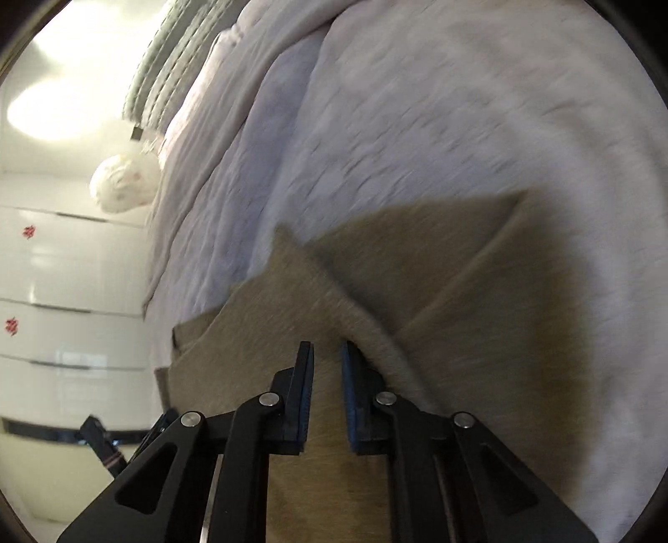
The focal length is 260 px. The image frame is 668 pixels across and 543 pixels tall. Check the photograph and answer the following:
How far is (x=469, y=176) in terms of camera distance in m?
0.092

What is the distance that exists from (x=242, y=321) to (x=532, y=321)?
0.588 ft

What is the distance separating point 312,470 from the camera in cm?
12.0

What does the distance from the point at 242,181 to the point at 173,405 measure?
306 millimetres

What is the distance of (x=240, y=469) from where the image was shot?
49 millimetres

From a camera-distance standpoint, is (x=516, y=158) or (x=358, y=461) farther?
(x=358, y=461)

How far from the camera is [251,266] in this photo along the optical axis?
8.34 inches

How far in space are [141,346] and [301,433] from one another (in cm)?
174.4

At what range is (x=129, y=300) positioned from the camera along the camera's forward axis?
1.307 metres

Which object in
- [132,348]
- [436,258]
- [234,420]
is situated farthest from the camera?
[132,348]

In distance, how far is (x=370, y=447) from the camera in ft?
0.216

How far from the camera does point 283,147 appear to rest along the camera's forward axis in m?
0.205

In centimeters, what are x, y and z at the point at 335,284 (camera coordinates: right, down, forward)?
(0.2, 0.0, 13.1)

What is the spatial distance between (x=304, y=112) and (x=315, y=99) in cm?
1.6

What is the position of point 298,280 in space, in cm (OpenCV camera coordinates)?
(-1.9, -0.2, 14.8)

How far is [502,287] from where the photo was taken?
0.081 metres

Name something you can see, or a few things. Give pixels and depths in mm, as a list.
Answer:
- sweater (438, 292): 98 mm

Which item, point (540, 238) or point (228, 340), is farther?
point (228, 340)
